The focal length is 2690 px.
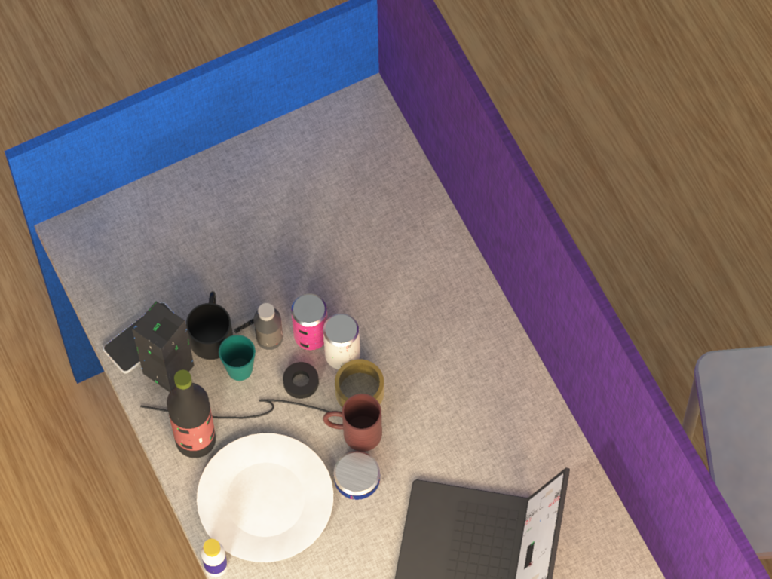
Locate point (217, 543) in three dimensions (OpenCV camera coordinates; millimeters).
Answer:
(-300, 453, 4783)

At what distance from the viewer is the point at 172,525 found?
575.7 centimetres

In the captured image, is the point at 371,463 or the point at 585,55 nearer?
the point at 371,463

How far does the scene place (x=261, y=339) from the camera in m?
5.016

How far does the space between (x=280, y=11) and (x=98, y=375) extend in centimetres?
99.4

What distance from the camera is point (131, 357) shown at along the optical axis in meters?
5.040

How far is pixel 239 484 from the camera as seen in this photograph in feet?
16.206

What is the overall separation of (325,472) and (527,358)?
442 millimetres

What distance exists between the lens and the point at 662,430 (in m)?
4.429

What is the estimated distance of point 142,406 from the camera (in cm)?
500.4

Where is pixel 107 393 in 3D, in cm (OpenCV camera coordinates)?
(-61.0, 22.7, 588.3)

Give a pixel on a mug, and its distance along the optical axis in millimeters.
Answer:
(208, 328), 5067 millimeters

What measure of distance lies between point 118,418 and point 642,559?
4.765 ft

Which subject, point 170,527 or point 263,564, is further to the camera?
point 170,527

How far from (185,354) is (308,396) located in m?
0.247

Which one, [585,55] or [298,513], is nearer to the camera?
[298,513]

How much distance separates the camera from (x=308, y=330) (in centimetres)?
496.1

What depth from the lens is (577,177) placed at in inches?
239.60
